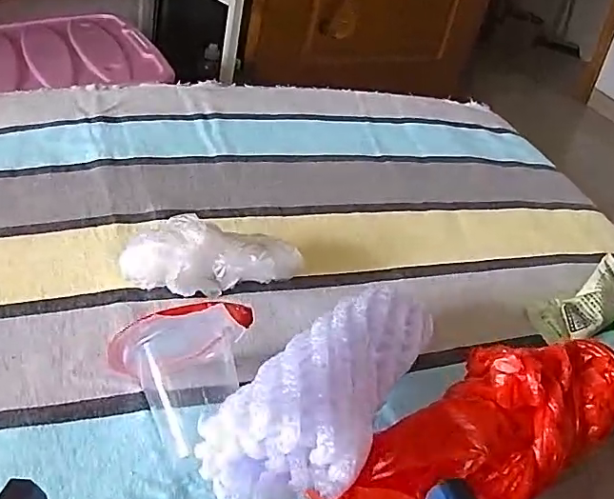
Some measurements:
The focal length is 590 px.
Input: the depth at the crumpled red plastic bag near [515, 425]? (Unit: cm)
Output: It's roughly 16.3 cm from the lens.
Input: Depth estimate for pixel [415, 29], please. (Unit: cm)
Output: Depth: 150.2 cm.
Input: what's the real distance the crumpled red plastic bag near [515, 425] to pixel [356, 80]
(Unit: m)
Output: Best guess: 1.417 m.
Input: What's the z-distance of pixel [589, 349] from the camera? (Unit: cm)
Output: It's about 18.6 cm away.
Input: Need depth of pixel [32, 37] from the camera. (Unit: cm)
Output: I'd estimate 92.2 cm.
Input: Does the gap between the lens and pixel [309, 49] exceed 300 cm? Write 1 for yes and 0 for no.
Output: 0
